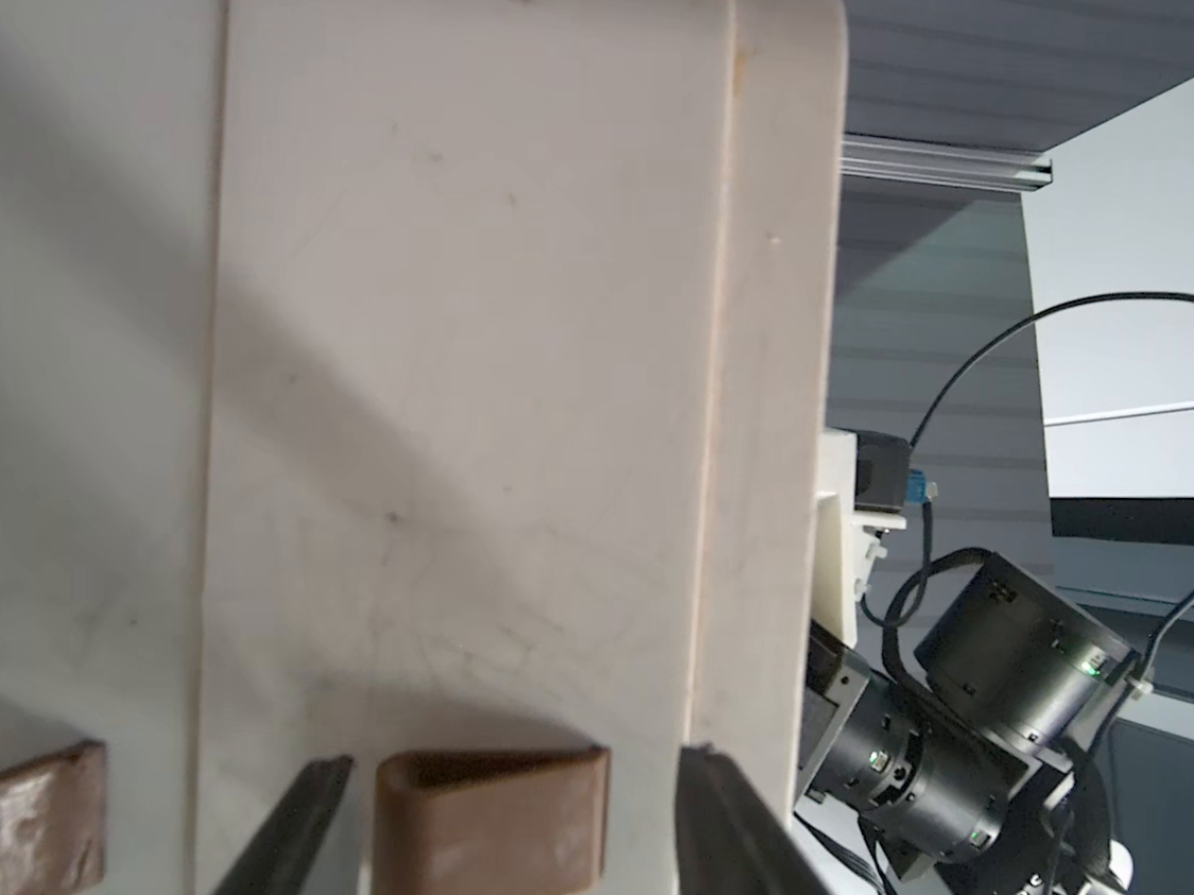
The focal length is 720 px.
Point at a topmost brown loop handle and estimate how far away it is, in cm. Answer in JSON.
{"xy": [484, 840], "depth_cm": 9.8}
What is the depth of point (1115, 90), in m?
0.720
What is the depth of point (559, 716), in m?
0.108
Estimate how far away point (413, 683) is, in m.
0.106
